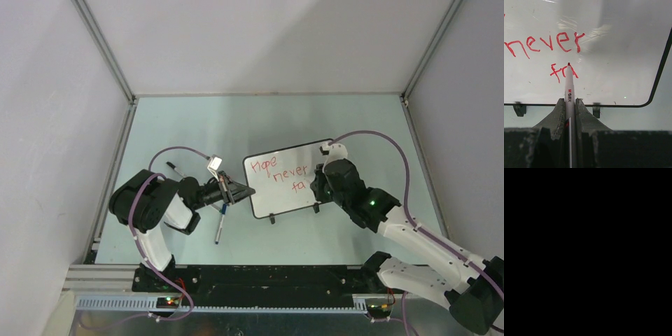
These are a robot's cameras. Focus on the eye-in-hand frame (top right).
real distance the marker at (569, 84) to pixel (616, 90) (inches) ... 5
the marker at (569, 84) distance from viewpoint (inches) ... 6
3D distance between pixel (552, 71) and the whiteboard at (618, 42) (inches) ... 4
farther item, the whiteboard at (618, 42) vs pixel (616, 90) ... pixel (616, 90)
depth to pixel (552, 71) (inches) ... 9
